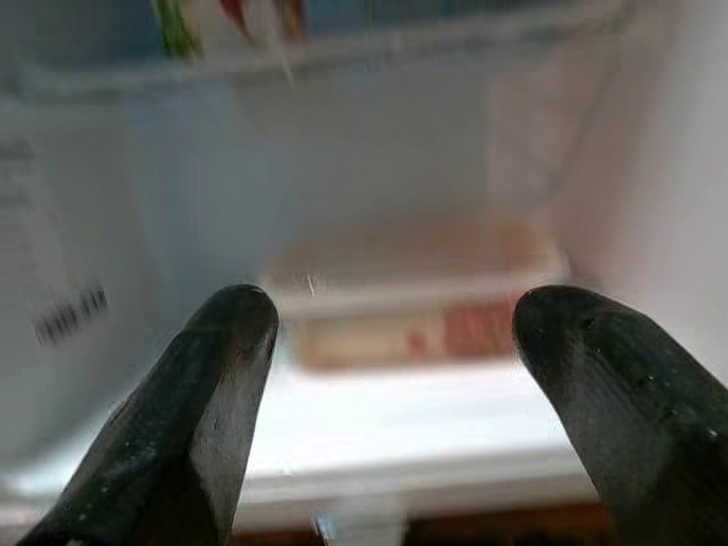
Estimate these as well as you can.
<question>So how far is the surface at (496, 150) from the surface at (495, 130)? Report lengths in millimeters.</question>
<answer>14 mm</answer>
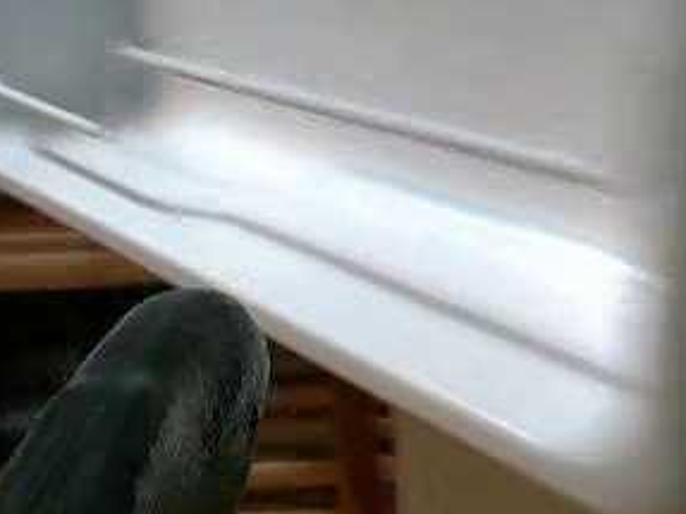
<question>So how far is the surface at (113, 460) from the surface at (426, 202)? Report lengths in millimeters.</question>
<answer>167 mm</answer>
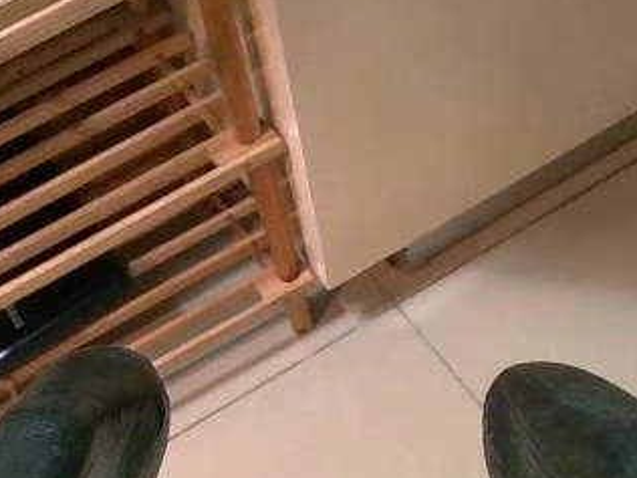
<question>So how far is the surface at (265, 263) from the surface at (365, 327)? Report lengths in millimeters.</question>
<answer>123 mm</answer>
